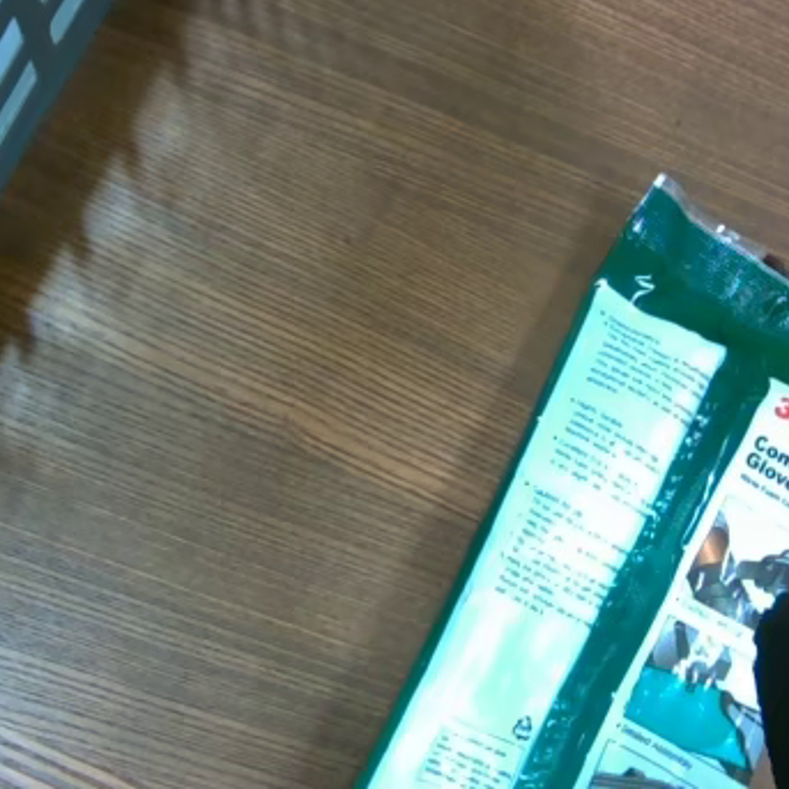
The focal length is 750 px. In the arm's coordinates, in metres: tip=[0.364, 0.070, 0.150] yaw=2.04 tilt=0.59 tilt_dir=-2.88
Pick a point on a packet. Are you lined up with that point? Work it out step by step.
Packet: pixel (693, 486)
Spot straight below the gripper: (302, 531)
Offset right in the picture ≈ 0.137 m
Offset up in the picture ≈ 0.017 m
Picture right, in the arm's axes = (cos(yaw), sin(yaw)) = (cos(2.04), sin(2.04)) = (-0.452, 0.892)
Picture up, in the arm's axes = (-sin(yaw), cos(yaw)) = (-0.892, -0.452)
Move = offset right · picture right + offset up · picture up = 0.137 · (-0.452, 0.892) + 0.017 · (-0.892, -0.452) = (-0.077, 0.115) m
Goal = tip + move = (0.364, 0.070) + (-0.077, 0.115) = (0.287, 0.185) m
Length of the move = √((-0.077)² + 0.115²) = 0.138 m
Lined up (within 0.02 m)? 0.138 ≥ 0.02, so no
